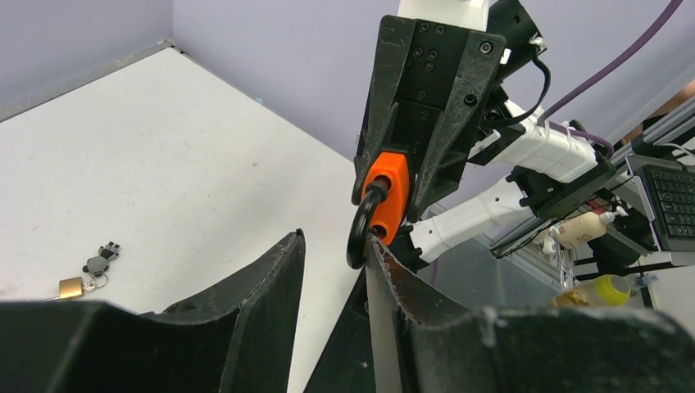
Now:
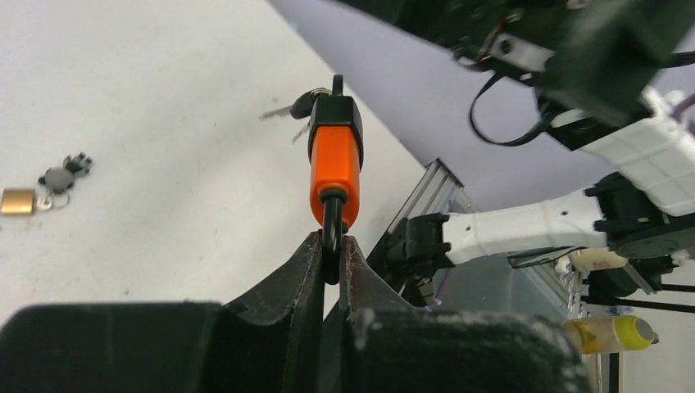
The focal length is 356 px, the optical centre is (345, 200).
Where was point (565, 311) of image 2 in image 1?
[559, 287]
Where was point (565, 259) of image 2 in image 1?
[550, 240]
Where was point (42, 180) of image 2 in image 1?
[85, 268]
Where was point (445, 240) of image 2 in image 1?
[415, 246]
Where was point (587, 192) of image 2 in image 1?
[508, 179]
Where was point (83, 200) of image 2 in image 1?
[117, 277]
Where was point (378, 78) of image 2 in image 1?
[338, 125]
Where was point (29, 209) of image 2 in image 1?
[79, 292]
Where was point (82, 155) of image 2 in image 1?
[111, 243]
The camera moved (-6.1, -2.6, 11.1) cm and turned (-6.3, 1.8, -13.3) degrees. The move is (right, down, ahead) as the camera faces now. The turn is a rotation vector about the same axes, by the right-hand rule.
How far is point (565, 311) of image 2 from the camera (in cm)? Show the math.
Same point in image 1: (559, 287)
Lens distortion: small
With the camera's turn undone = (559, 287) rotated by (6.3, -1.8, 13.3) degrees = (519, 289)
Disparity in x = 519 − 565 = -46 px
Pixels from centre = 519 − 345 = 174 px
Depth = (focal length × move right − pixels from centre × move ahead) / disparity = (356 × (-6.1) − 174 × 11.1) / (-46) = (-2171.6 − 1931.4) / (-46) = -4103 / (-46) = 89.2 cm
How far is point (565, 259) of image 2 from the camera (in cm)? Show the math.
Same point in image 1: (550, 240)
Lens distortion: small
With the camera's turn undone = (550, 240) rotated by (6.3, -1.8, 13.3) degrees = (523, 244)
Disparity in x = 523 − 565 = -42 px
Pixels from centre = 523 − 345 = 178 px
Depth = (focal length × move right − pixels from centre × move ahead) / disparity = (356 × (-6.1) − 178 × 11.1) / (-42) = (-2171.6 − 1975.8) / (-42) = -4147.4 / (-42) = 98.7 cm
